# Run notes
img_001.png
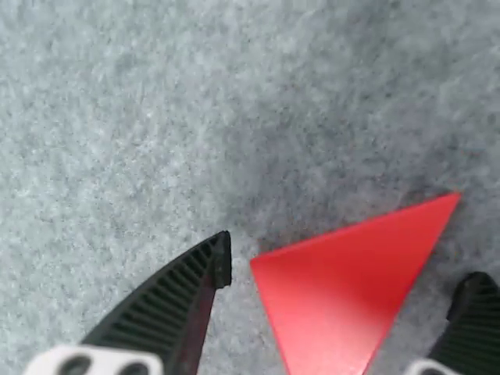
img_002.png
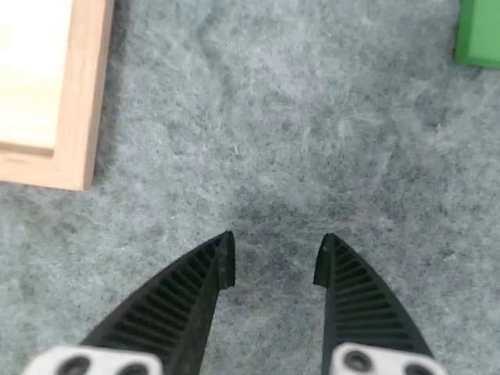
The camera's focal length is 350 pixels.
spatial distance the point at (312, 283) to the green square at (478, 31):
0.11 m
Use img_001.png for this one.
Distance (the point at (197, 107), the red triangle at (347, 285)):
0.08 m
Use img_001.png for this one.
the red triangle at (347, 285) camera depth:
0.11 m
